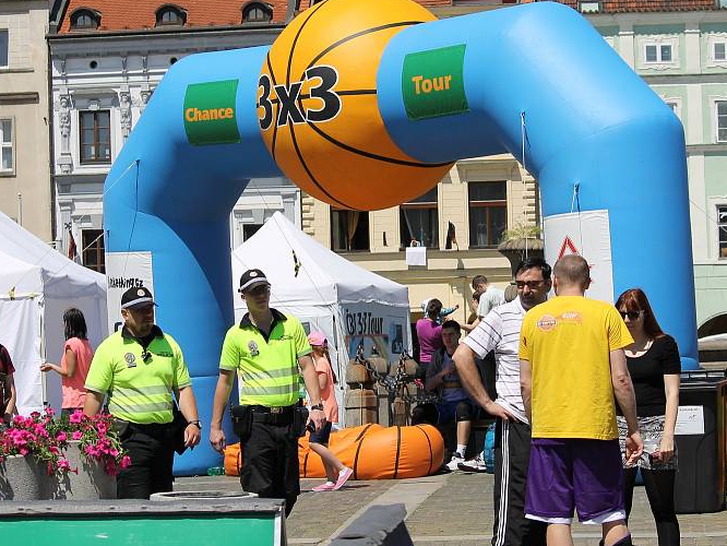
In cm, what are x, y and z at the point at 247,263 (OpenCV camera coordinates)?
(-173, -14, 2375)

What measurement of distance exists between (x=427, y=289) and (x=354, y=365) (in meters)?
25.6

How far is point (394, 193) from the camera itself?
1520 centimetres

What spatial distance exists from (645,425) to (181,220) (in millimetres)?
9394

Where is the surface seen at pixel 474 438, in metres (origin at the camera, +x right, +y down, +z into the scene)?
(1.22, 1.82, 17.51)

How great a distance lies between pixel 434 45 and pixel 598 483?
7.38 metres

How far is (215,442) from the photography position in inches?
371

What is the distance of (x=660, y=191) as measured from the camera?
12573 millimetres

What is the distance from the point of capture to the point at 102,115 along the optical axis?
45.7 metres

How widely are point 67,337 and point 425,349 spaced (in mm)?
6607

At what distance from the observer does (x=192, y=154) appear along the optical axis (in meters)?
16.4

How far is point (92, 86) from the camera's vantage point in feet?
149

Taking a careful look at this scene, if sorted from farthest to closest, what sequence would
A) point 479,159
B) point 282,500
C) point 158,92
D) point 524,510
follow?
point 479,159, point 158,92, point 524,510, point 282,500

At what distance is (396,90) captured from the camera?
1412 centimetres

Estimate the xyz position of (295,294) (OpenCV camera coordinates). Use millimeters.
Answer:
(-1021, 319, 23864)

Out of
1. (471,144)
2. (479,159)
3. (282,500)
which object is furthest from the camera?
(479,159)

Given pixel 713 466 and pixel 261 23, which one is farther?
pixel 261 23

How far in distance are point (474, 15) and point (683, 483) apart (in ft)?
15.5

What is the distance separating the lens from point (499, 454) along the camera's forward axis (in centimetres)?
811

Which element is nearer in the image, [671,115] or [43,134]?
[671,115]

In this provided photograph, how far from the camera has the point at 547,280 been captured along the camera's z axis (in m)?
8.21

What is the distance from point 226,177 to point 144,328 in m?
7.75

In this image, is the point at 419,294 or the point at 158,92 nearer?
the point at 158,92
